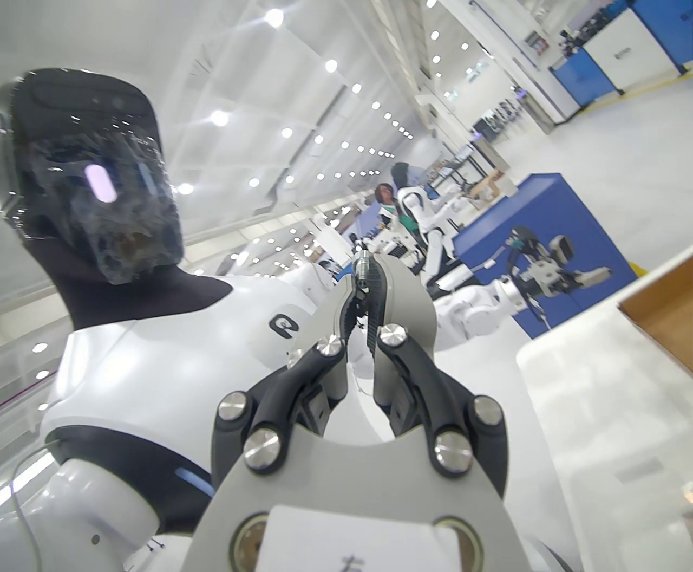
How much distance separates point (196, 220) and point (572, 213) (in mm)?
5438

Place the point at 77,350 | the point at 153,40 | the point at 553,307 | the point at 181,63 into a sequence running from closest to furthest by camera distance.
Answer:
the point at 77,350 < the point at 553,307 < the point at 153,40 < the point at 181,63

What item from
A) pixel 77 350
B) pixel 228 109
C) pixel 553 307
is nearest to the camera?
pixel 77 350

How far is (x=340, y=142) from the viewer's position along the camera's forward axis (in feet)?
20.620

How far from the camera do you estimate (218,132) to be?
3866 millimetres

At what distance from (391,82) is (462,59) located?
1588mm

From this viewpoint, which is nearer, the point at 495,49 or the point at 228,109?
the point at 228,109

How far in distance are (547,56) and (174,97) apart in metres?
6.163

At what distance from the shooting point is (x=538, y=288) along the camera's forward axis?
0.518 m

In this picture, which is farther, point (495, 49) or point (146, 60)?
point (495, 49)

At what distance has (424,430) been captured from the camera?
0.064 metres

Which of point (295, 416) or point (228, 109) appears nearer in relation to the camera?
point (295, 416)

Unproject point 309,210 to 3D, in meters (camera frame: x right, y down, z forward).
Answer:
(-1.104, -1.560, 6.446)

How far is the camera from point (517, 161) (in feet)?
16.029

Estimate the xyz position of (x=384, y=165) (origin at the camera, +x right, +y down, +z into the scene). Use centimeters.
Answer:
(77.8, -280.2, 676.8)

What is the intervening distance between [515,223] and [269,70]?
423.8 centimetres

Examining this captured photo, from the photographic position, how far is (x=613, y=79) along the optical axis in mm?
3691

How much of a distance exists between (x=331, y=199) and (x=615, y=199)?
18.084 ft

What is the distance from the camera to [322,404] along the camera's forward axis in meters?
0.084

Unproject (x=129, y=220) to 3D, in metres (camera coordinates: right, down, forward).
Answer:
(-0.238, -0.055, 0.259)

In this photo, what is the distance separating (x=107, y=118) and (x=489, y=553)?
1.271 ft

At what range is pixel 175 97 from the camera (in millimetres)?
3019

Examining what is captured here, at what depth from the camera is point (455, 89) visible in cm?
593.0
